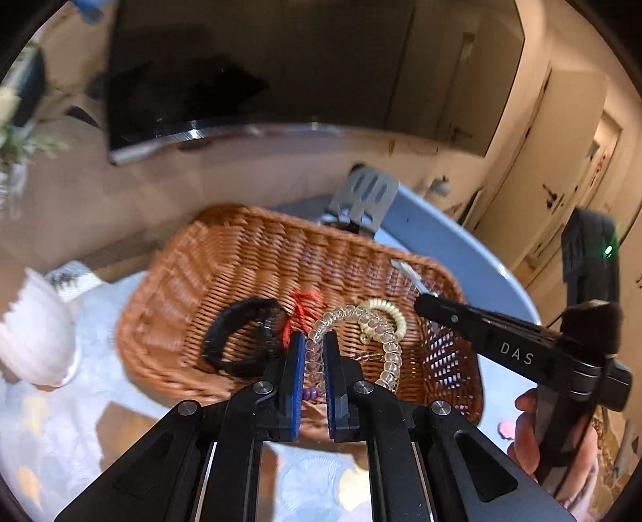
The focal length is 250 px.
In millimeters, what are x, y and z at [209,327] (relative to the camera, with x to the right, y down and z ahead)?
(-85, 42, 183)

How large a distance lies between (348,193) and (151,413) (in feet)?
1.058

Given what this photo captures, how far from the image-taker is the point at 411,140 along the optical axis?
0.995 ft

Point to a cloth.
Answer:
[51,433]

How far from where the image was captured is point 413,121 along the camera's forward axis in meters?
0.273

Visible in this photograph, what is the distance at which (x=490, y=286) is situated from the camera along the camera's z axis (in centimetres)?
29.9

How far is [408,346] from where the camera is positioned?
0.243 meters

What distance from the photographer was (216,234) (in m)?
0.243

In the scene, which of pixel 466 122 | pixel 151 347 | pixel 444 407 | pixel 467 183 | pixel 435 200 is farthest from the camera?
pixel 467 183

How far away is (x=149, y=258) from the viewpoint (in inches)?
9.24

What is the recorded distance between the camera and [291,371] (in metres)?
0.087

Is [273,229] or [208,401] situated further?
[273,229]

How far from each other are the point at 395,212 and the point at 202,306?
1.047ft

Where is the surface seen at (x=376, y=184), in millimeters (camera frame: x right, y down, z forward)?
(79, -118, 301)

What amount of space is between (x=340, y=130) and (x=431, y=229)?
0.705ft

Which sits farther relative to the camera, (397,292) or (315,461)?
(397,292)

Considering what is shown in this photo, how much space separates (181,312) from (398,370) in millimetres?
181

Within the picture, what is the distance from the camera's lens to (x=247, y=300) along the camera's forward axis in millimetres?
198
